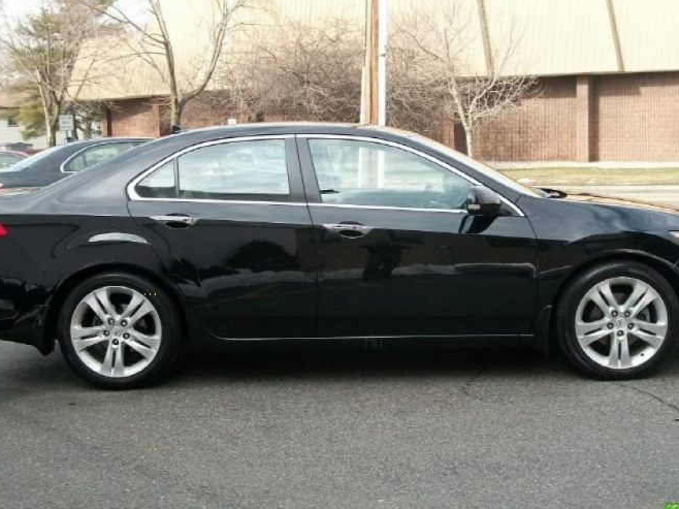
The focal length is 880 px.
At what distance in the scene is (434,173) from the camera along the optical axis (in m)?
5.52

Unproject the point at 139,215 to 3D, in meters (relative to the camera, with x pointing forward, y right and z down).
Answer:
(5.45, -1.23, -0.24)

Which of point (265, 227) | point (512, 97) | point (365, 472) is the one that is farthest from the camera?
point (512, 97)

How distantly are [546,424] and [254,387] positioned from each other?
1859 millimetres

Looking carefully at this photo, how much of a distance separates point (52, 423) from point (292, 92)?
3414 cm

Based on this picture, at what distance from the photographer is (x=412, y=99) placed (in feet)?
123

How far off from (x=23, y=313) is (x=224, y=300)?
125 cm

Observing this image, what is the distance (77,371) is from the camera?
17.9 feet

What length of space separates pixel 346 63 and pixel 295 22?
139 inches

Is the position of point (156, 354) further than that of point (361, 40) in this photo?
No

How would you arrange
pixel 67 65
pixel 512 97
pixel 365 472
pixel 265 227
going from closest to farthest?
pixel 365 472 < pixel 265 227 < pixel 512 97 < pixel 67 65

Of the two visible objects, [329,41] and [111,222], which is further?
[329,41]

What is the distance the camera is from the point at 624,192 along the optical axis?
24205mm

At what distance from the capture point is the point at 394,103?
123 ft

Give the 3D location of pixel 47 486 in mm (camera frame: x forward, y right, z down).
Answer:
(4016, -1320, 1051)

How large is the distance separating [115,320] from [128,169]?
963 millimetres

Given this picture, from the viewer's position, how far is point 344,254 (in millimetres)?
5344

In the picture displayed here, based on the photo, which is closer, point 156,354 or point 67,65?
point 156,354

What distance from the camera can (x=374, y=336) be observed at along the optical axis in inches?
214

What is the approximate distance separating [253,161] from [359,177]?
68cm

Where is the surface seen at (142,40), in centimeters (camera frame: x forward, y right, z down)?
(4307, -963, -1047)

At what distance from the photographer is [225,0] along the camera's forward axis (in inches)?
1569

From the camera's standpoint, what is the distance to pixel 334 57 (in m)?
37.9
